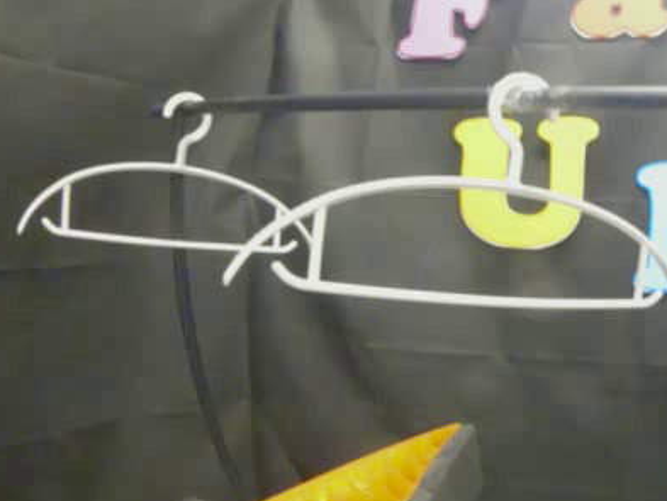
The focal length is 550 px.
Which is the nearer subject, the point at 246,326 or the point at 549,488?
the point at 549,488

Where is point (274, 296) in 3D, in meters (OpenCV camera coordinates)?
(-0.152, 0.126, 1.332)

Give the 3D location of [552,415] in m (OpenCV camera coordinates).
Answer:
(0.414, 0.404, 1.029)

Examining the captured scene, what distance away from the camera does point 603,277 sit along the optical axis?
101.3cm

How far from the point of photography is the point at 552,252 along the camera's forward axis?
106.3 centimetres

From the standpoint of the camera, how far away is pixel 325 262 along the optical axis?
1.302 m

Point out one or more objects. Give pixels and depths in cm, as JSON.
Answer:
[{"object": "black rail", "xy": [620, 99], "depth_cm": 35.0}]

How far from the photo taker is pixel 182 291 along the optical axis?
0.801 metres

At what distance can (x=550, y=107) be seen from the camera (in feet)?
1.204

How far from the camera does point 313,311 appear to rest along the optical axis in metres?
1.281

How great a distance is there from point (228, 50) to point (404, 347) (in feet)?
3.086

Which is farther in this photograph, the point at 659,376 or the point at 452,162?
the point at 452,162

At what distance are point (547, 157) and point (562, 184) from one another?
3.21 inches

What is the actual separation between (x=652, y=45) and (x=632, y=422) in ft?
3.179

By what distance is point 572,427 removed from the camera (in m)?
1.012

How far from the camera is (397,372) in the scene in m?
1.185

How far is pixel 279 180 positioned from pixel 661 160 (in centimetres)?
92.6

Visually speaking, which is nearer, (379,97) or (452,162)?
(379,97)
